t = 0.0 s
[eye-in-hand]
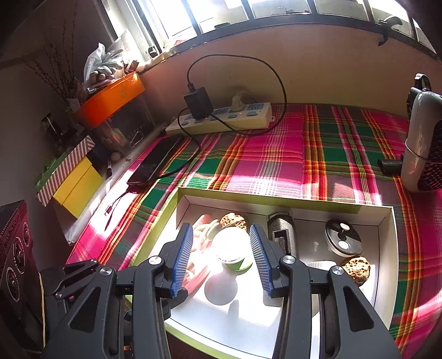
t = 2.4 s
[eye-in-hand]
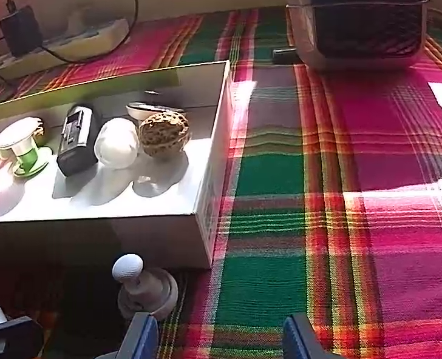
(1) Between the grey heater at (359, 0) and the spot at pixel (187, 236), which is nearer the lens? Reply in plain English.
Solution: Weighing the spot at pixel (187, 236) against the grey heater at (359, 0) for camera distance, the nearer is the spot at pixel (187, 236).
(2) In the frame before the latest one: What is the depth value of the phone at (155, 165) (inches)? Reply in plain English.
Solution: The phone at (155, 165) lies at roughly 13 in from the camera.
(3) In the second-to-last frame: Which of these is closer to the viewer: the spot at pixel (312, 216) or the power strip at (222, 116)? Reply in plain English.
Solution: Between the power strip at (222, 116) and the spot at pixel (312, 216), the nearer to the camera turns out to be the spot at pixel (312, 216).
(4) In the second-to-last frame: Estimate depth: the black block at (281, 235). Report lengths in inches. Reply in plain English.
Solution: Measured from the camera, the black block at (281, 235) is 5 in away.
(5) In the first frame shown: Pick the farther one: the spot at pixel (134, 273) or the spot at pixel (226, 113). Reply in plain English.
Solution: Of the spot at pixel (134, 273) and the spot at pixel (226, 113), the one with the larger depth is the spot at pixel (226, 113).
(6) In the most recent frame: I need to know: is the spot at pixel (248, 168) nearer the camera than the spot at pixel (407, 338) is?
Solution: no
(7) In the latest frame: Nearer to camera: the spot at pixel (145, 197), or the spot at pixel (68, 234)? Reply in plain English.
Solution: For the spot at pixel (145, 197) versus the spot at pixel (68, 234), closer to the camera is the spot at pixel (68, 234).
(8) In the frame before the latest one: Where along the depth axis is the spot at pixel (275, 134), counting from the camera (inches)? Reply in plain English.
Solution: Along the camera's viewing axis, the spot at pixel (275, 134) is 11 in out.
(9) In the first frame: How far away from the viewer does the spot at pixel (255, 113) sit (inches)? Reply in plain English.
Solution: The depth at the spot at pixel (255, 113) is 12 in.
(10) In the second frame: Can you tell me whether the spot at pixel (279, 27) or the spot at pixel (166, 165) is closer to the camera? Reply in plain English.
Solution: Of the two, the spot at pixel (279, 27) and the spot at pixel (166, 165), the one nearest the camera is the spot at pixel (166, 165).
